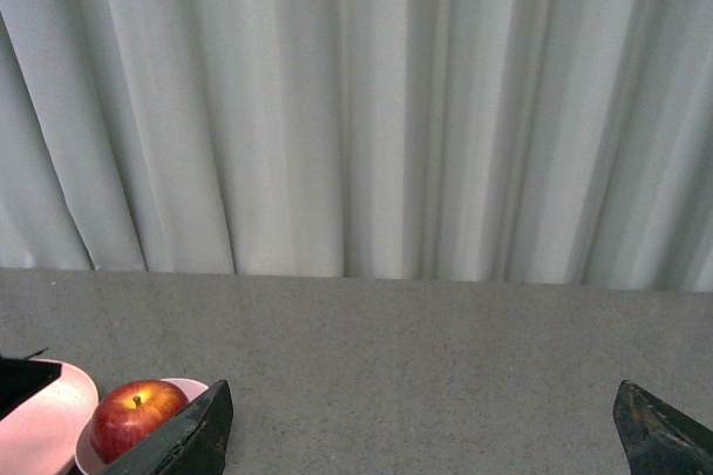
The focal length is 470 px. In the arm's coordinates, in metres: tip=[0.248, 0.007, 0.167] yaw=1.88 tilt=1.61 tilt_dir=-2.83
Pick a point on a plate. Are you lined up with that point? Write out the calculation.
Plate: at (89, 463)
Where the gripper would land if lowered vertically: below the image
Error right in the image ~ -0.256 m
Error up in the image ~ 0.197 m
Image right, in the arm's axes = (cos(yaw), sin(yaw)) = (cos(1.88), sin(1.88)) = (-0.304, 0.953)
Image up, in the arm's axes = (-sin(yaw), cos(yaw)) = (-0.953, -0.304)
Move = error right * image right + error up * image up = -0.256 * (-0.304, 0.953) + 0.197 * (-0.953, -0.304) = (-0.110, -0.304) m
New position = tip + move = (0.248, 0.007) + (-0.110, -0.304) = (0.138, -0.297) m
Distance to move = sqrt((-0.110)**2 + (-0.304)**2) = 0.323 m
Lined up (within 0.02 m)? 0.323 >= 0.02, so no
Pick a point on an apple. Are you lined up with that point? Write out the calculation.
Apple: at (138, 405)
Where the gripper would land if lowered vertically: below the image
Error right in the image ~ -0.208 m
Error up in the image ~ 0.213 m
Image right, in the arm's axes = (cos(yaw), sin(yaw)) = (cos(1.88), sin(1.88)) = (-0.304, 0.953)
Image up, in the arm's axes = (-sin(yaw), cos(yaw)) = (-0.953, -0.304)
Move = error right * image right + error up * image up = -0.208 * (-0.304, 0.953) + 0.213 * (-0.953, -0.304) = (-0.140, -0.263) m
New position = tip + move = (0.248, 0.007) + (-0.140, -0.263) = (0.108, -0.256) m
Distance to move = sqrt((-0.140)**2 + (-0.263)**2) = 0.298 m
Lined up (within 0.02 m)? 0.298 >= 0.02, so no
